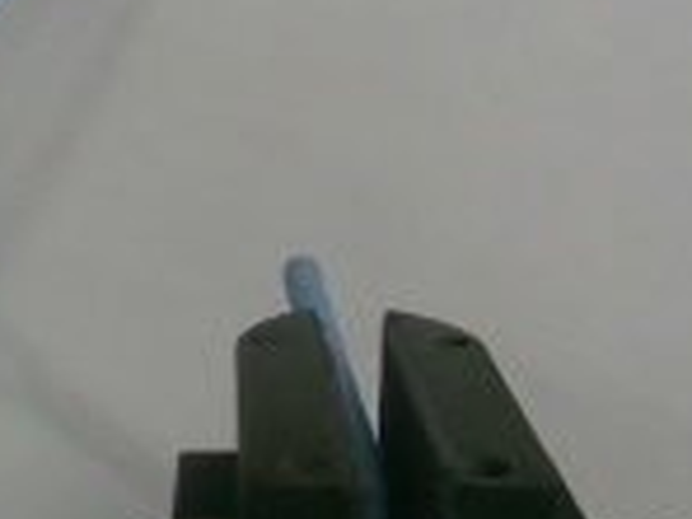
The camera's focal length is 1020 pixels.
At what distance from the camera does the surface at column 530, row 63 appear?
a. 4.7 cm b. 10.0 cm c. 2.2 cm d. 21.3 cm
d.
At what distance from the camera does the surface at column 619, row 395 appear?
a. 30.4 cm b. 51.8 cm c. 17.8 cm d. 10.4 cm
c.
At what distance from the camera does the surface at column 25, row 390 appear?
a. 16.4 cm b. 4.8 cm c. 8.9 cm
a.
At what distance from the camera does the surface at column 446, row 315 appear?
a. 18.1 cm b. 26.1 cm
a.
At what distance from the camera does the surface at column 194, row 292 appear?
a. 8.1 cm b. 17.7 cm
b.
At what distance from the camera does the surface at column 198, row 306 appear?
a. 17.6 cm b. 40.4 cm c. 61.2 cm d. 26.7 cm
a.
